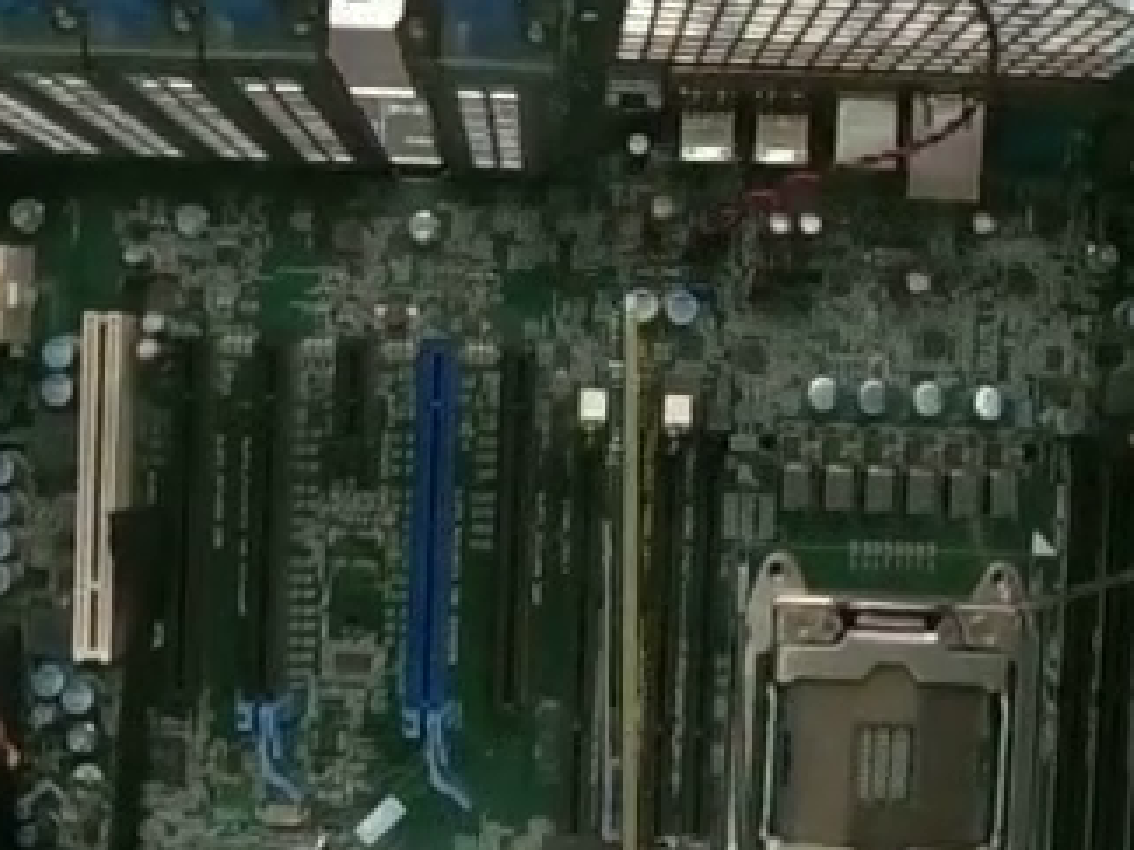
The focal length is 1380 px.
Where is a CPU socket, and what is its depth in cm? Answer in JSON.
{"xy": [887, 746], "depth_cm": 34.8}
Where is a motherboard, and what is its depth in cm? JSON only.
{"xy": [733, 512], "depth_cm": 34.9}
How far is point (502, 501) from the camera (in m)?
0.348
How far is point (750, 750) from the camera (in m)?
0.349
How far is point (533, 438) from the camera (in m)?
0.347
